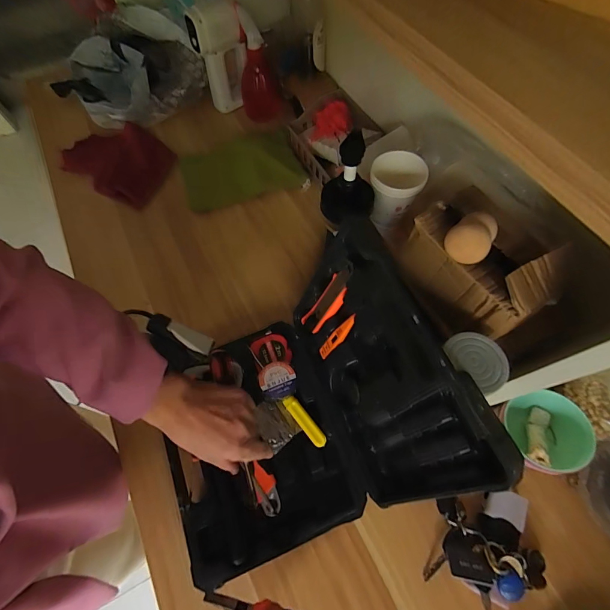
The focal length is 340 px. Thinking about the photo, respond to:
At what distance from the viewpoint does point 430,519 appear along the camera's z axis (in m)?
0.417

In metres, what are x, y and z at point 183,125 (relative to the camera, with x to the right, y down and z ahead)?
(-0.274, -0.404, 0.758)

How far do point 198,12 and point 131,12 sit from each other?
327 mm

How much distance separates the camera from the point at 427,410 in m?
0.312

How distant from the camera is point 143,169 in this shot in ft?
2.247

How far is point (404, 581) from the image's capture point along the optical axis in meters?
0.400

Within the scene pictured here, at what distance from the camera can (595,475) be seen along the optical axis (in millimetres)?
394

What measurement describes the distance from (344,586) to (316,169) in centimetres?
63.9

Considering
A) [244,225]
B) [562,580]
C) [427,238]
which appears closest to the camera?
[427,238]

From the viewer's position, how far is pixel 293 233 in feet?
2.039

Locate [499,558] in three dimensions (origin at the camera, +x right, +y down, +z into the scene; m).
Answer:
(0.217, 0.283, 0.375)

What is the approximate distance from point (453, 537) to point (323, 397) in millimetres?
218

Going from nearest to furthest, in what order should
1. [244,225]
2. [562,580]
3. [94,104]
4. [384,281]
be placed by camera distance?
[384,281] → [562,580] → [244,225] → [94,104]

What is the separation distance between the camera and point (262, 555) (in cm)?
39.2

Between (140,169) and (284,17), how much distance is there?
41.3cm

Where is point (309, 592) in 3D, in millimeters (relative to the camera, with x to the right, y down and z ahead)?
(5, 343, 402)

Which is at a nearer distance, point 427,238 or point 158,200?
point 427,238

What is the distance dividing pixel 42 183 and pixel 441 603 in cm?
239.5

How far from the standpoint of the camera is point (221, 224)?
636mm

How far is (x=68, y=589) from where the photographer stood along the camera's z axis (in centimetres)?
37.7

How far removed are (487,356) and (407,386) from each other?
0.079 m

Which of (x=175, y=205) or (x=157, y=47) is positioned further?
(x=157, y=47)

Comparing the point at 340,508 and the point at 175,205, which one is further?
the point at 175,205
